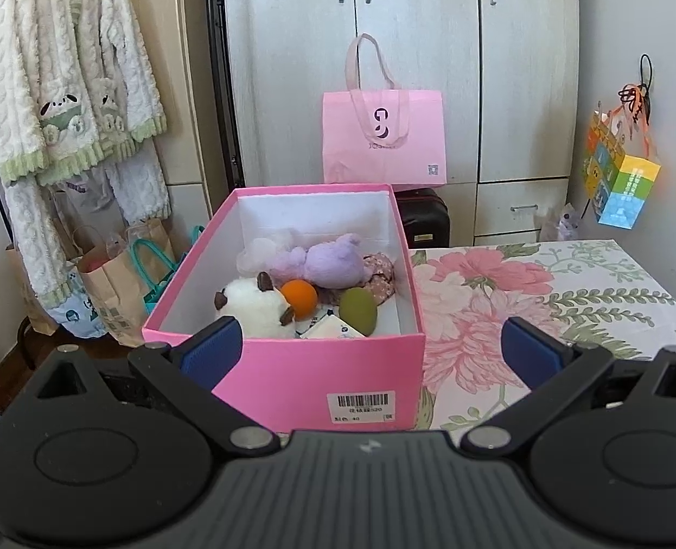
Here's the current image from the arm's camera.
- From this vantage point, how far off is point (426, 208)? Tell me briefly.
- About 100.5cm from the camera.
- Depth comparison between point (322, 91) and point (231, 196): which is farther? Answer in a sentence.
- I think point (322, 91).
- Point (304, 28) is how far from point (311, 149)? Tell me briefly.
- Roughly 34.6cm.
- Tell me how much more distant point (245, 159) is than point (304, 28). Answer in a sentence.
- That's about 19.2cm.
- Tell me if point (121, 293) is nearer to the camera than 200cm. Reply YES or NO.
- YES.
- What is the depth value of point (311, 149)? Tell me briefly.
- About 111.1cm.
